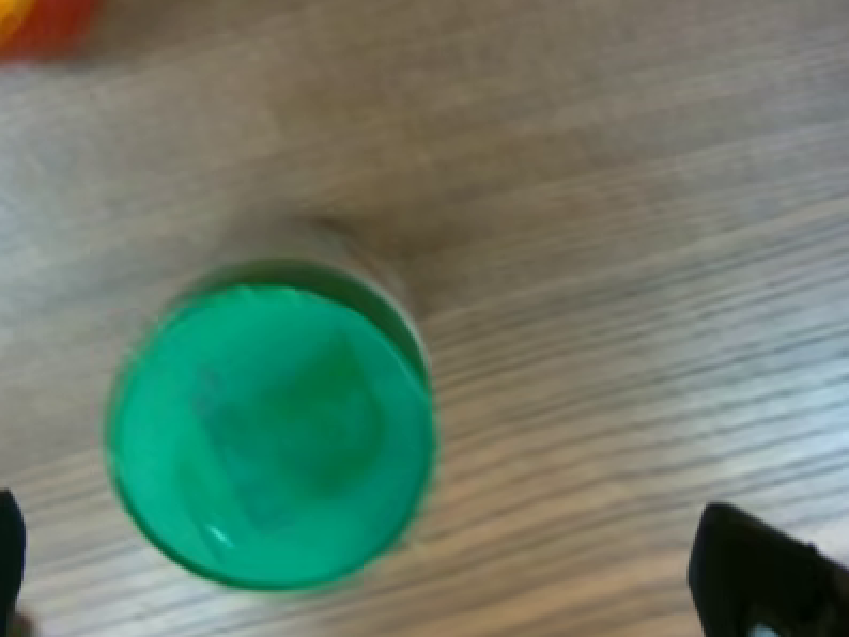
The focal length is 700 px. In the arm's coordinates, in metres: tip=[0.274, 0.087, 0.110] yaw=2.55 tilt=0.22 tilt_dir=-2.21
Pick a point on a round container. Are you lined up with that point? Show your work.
Round container: at (270, 422)
Spot straight below the gripper: (355, 441)
Gap right in the image: about -0.014 m
Gap up in the image: about 0.004 m
Image right, in the arm's axes = (cos(yaw), sin(yaw)) = (cos(2.55), sin(2.55)) = (-0.830, 0.558)
Image up, in the arm's axes = (-sin(yaw), cos(yaw)) = (-0.558, -0.830)
Move = gap right * image right + gap up * image up = -0.014 * (-0.830, 0.558) + 0.004 * (-0.558, -0.830) = (0.009, -0.011) m
Goal = tip + move = (0.274, 0.087) + (0.009, -0.011) = (0.283, 0.076) m
Length of the move = sqrt(0.009^2 + (-0.011)^2) = 0.014 m
Lined up (within 0.02 m)? 0.014 < 0.02, so yes
